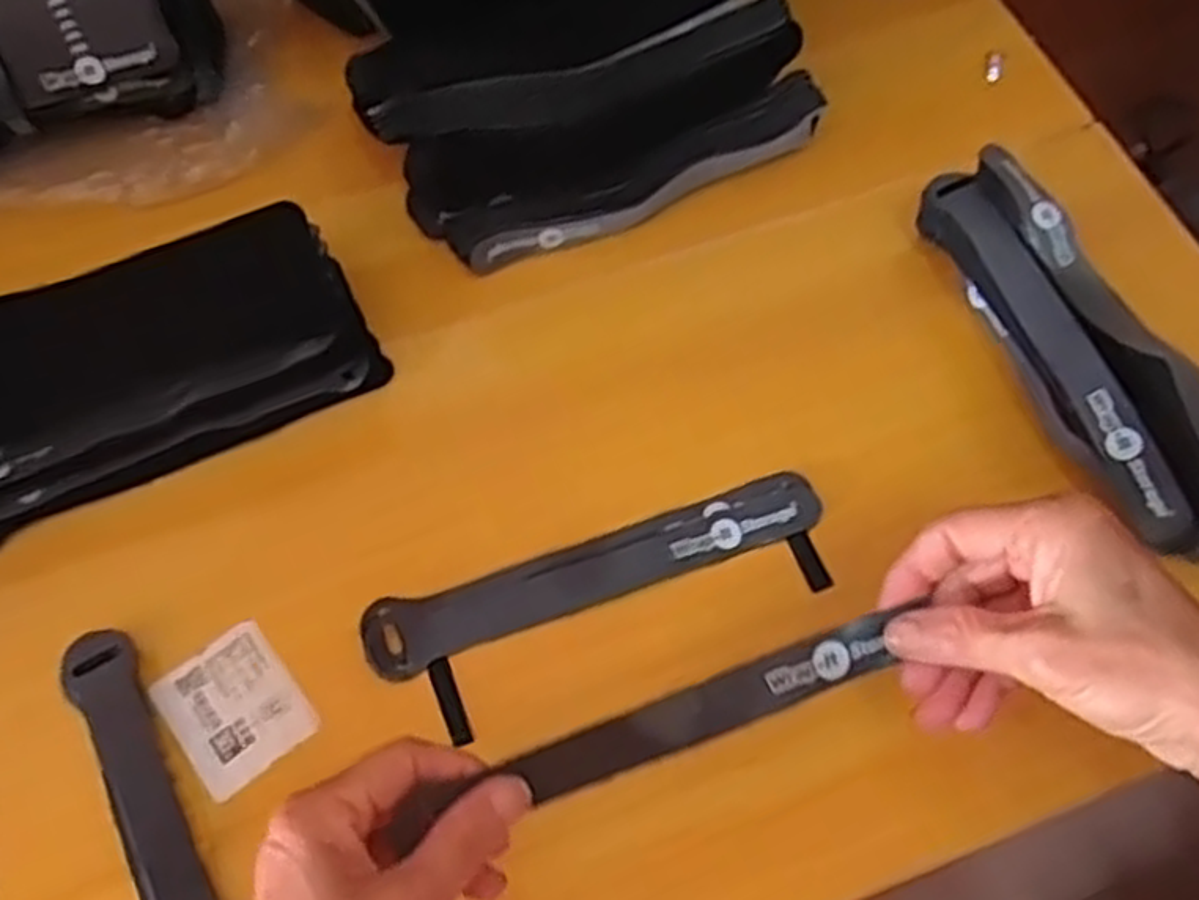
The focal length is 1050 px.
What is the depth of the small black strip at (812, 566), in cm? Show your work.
Edges: (794, 534), (824, 590)
Real size ≈ 2.7 cm
Apparent size = √((824 − 794)² + (590 − 534)²) = 64 px
Distance = focal length × real size ÷ apparent size = 1050 × 2.7 ÷ 64 = 44.3 cm
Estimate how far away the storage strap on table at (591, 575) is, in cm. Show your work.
Edges: (364, 651), (813, 488)
Real size ≈ 20.3 cm
Apparent size = √((813 − 364)² + (651 − 488)²) = 478 px
Distance = focal length × real size ÷ apparent size = 1050 × 20.3 ÷ 478 = 44.6 cm
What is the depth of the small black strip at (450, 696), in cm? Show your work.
Edges: (436, 659), (465, 746)
Real size ≈ 3.7 cm
Apparent size = √((465 − 436)² + (746 − 659)²) = 92 px
Distance = focal length × real size ÷ apparent size = 1050 × 3.7 ÷ 92 = 42.2 cm
